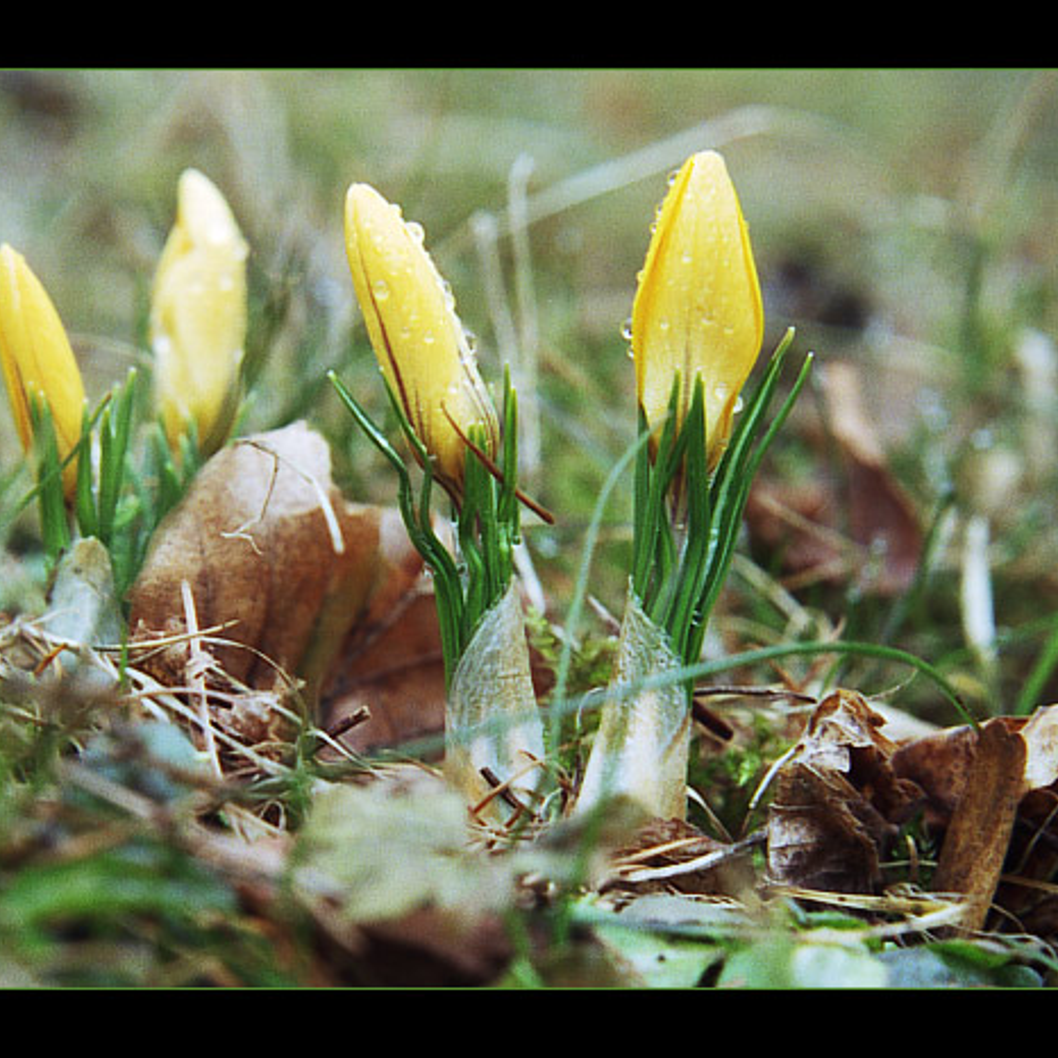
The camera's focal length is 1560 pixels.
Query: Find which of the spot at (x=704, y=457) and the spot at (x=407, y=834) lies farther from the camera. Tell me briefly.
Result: The spot at (x=704, y=457), I'd say.
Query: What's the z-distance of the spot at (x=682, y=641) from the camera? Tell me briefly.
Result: Depth: 17.3 cm.
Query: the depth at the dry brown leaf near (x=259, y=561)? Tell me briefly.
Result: 19.1 cm, roughly.
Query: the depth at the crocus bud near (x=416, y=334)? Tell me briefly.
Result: Somewhere near 16.7 cm.
